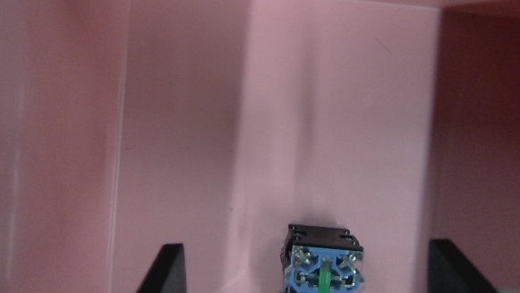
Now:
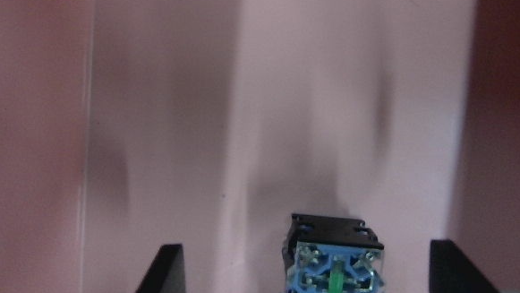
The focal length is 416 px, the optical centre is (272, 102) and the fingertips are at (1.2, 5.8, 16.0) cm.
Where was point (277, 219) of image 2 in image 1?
[276, 229]
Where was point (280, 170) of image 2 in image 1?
[279, 188]
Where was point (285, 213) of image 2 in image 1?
[283, 224]
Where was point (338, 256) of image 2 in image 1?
[326, 257]
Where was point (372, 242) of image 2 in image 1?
[354, 245]
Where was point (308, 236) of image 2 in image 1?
[301, 241]
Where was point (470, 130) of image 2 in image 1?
[436, 152]
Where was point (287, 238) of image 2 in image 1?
[284, 244]
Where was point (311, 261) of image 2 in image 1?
[304, 262]
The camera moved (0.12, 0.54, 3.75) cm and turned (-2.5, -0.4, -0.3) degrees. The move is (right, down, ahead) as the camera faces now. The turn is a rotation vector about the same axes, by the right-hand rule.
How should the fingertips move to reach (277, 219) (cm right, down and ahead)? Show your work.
Same point in image 1: (276, 229)
Lens distortion: small
With the camera's turn undone = (276, 229) rotated by (2.5, 0.4, 0.3) degrees = (278, 209)
Parallax in y = 209 - 219 = -10 px
Pixels from centre = 209 - 102 = 107 px
Depth = (focal length * move down - pixels from centre * move ahead) / parallax = (416 * 0.54 - 107 * 3.75) / (-10) = (224.64 - 401.25) / (-10) = -176.61 / (-10) = 17.7 cm
Right of the camera = (x - centre x) * depth / focal length = (277 - 272) * 17.7 / 416 = 0.2 cm
Down from the camera = (y - centre y) * depth / focal length = (219 - 102) * 17.7 / 416 = 5.0 cm
Offset = (right, down, depth) - fingertips = (0.2, 5.0, 17.7) - (1.2, 5.8, 16.0) = (-1.0, -0.8, 1.7) cm
Between the fingers? no
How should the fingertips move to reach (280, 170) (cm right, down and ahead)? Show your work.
Same point in image 1: (279, 188)
Lens distortion: small
With the camera's turn undone = (279, 188) rotated by (2.5, 0.4, 0.3) degrees = (281, 169)
Parallax in x = 281 - 280 = 1 px, too small to triangulate
Depth by eye: about 17.9 cm
Right of the camera = (x - centre x) * depth / focal length = (280 - 272) * 17.9 / 416 = 0.3 cm
Down from the camera = (y - centre y) * depth / focal length = (170 - 102) * 17.9 / 416 = 2.9 cm
Offset = (right, down, depth) - fingertips = (0.3, 2.9, 17.9) - (1.2, 5.8, 16.0) = (-0.9, -2.9, 1.9) cm
Between the fingers? no
